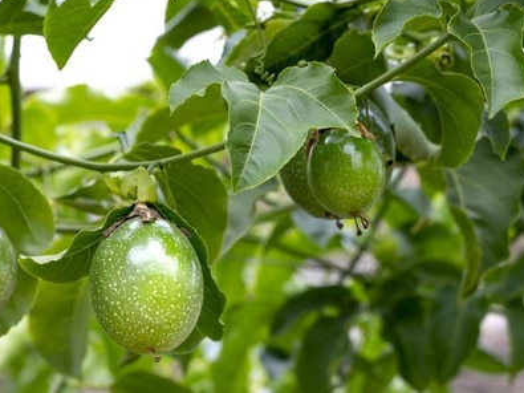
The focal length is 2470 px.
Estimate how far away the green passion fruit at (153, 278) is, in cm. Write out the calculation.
Edges: (139, 218), (139, 355)
Actual size ≈ 6.7 cm
Apparent size = 355 − 218 = 137 px
Depth = focal length × actual size ÷ apparent size = 2470 × 6.7 ÷ 137 = 120.8 cm
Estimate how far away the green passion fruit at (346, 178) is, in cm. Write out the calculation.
Edges: (346, 131), (346, 218)
Actual size ≈ 4.4 cm
Apparent size = 218 − 131 = 87 px
Depth = focal length × actual size ÷ apparent size = 2470 × 4.4 ÷ 87 = 124.9 cm
